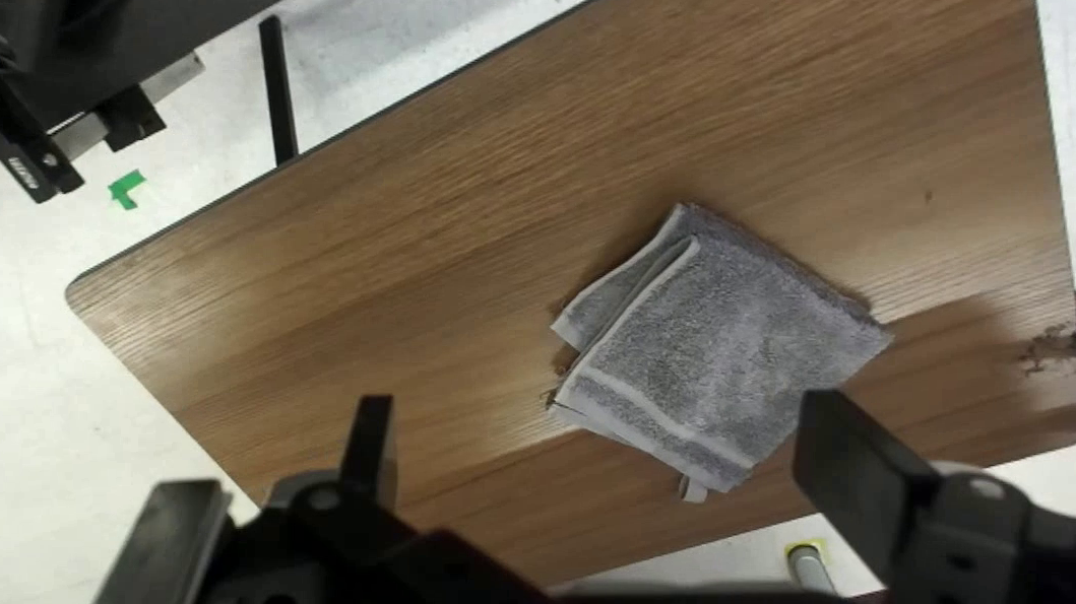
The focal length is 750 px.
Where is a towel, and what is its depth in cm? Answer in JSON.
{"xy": [715, 331], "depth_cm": 50.9}
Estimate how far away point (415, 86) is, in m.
1.160
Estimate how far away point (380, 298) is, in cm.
53.9
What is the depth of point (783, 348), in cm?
51.6
